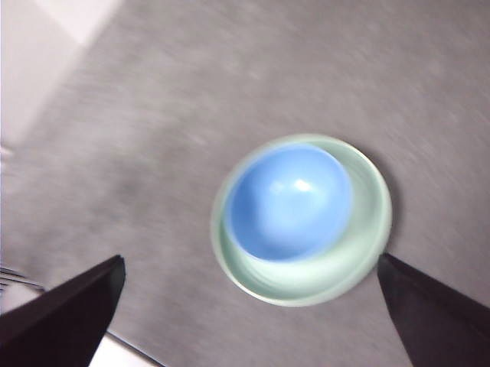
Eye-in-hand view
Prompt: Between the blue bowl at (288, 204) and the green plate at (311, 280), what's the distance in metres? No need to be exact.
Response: ~0.10 m

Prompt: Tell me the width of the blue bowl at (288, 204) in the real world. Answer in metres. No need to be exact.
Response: ~0.14 m

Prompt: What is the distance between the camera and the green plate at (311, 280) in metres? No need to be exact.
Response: ~0.37 m

